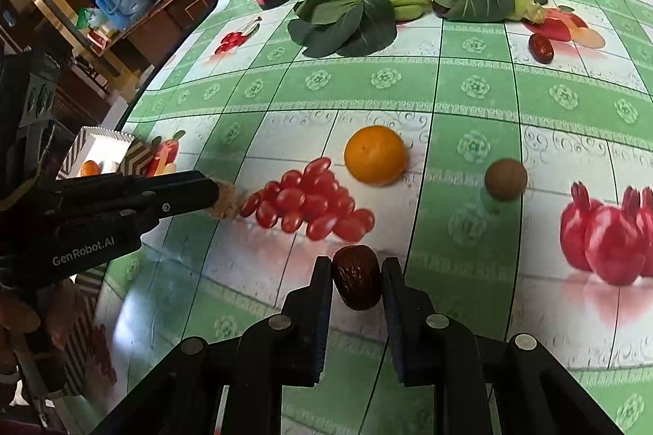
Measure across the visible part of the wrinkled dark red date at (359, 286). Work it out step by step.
Actual size ≈ 2.8 cm
Edge pixels: (349, 245), (366, 309)
Apparent size = √((366 − 349)² + (309 − 245)²) = 66 px
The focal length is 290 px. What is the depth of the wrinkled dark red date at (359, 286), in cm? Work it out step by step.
Distance = focal length × actual size ÷ apparent size = 290 × 2.8 ÷ 66 = 12.3 cm
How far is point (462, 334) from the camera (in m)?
0.069
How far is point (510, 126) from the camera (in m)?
0.162
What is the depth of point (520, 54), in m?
0.184
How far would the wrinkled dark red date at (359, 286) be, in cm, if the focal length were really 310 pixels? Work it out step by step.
Distance = focal length × actual size ÷ apparent size = 310 × 2.8 ÷ 66 = 13.2 cm
